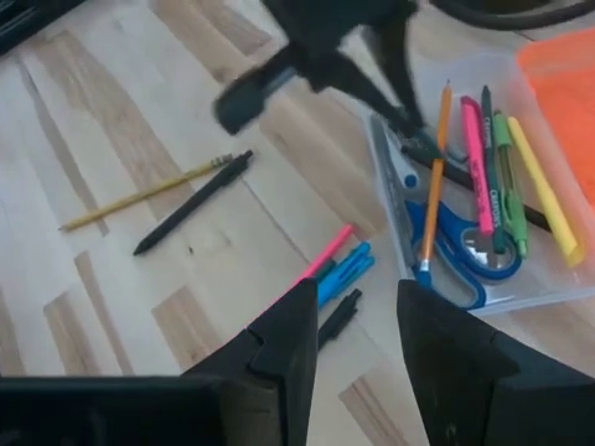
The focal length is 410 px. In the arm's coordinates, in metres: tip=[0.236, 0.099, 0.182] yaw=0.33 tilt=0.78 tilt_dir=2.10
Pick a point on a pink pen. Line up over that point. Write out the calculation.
Pink pen: pixel (471, 123)
Going straight down, the gripper lands at: (388, 358)
Gap right in the image ≈ 0.082 m
Gap up in the image ≈ 0.186 m
Image right, in the arm's axes = (cos(yaw), sin(yaw)) = (cos(0.33), sin(0.33)) = (0.946, 0.324)
Image up, in the arm's axes = (-sin(yaw), cos(yaw)) = (-0.324, 0.946)
Move = gap right × image right + gap up × image up = 0.082 × (0.946, 0.324) + 0.186 × (-0.324, 0.946) = (0.017, 0.203) m
Goal = tip + move = (0.236, 0.099) + (0.017, 0.203) = (0.253, 0.302) m
Length of the move = √(0.017² + 0.203²) = 0.204 m
Lined up already (within 0.02 m)? 0.204 ≥ 0.02, so no
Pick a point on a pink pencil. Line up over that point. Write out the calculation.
Pink pencil: pixel (345, 234)
Going straight down, the gripper lands at: (388, 358)
Gap right in the image ≈ -0.030 m
Gap up in the image ≈ 0.098 m
Image right, in the arm's axes = (cos(yaw), sin(yaw)) = (cos(0.33), sin(0.33)) = (0.946, 0.324)
Image up, in the arm's axes = (-sin(yaw), cos(yaw)) = (-0.324, 0.946)
Move = gap right × image right + gap up × image up = -0.030 × (0.946, 0.324) + 0.098 × (-0.324, 0.946) = (-0.060, 0.083) m
Goal = tip + move = (0.236, 0.099) + (-0.060, 0.083) = (0.176, 0.182) m
Length of the move = √((-0.060)² + 0.083²) = 0.102 m
Lined up already (within 0.02 m)? 0.102 ≥ 0.02, so no
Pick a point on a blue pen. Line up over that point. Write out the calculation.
Blue pen: pixel (358, 262)
Going straight down, the gripper lands at: (388, 358)
Gap right in the image ≈ -0.019 m
Gap up in the image ≈ 0.072 m
Image right, in the arm's axes = (cos(yaw), sin(yaw)) = (cos(0.33), sin(0.33)) = (0.946, 0.324)
Image up, in the arm's axes = (-sin(yaw), cos(yaw)) = (-0.324, 0.946)
Move = gap right × image right + gap up × image up = -0.019 × (0.946, 0.324) + 0.072 × (-0.324, 0.946) = (-0.041, 0.062) m
Goal = tip + move = (0.236, 0.099) + (-0.041, 0.062) = (0.195, 0.161) m
Length of the move = √((-0.041)² + 0.062²) = 0.074 m
Lined up already (within 0.02 m)? 0.074 ≥ 0.02, so no
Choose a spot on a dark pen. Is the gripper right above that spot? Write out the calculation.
Dark pen: pixel (228, 174)
Going straight down, the gripper lands at: (388, 358)
Gap right in the image ≈ -0.139 m
Gap up in the image ≈ 0.168 m
Image right, in the arm's axes = (cos(yaw), sin(yaw)) = (cos(0.33), sin(0.33)) = (0.946, 0.324)
Image up, in the arm's axes = (-sin(yaw), cos(yaw)) = (-0.324, 0.946)
Move = gap right × image right + gap up × image up = -0.139 × (0.946, 0.324) + 0.168 × (-0.324, 0.946) = (-0.186, 0.114) m
Goal = tip + move = (0.236, 0.099) + (-0.186, 0.114) = (0.050, 0.213) m
Length of the move = √((-0.186)² + 0.114²) = 0.218 m
Lined up (within 0.02 m)? 0.218 ≥ 0.02, so no
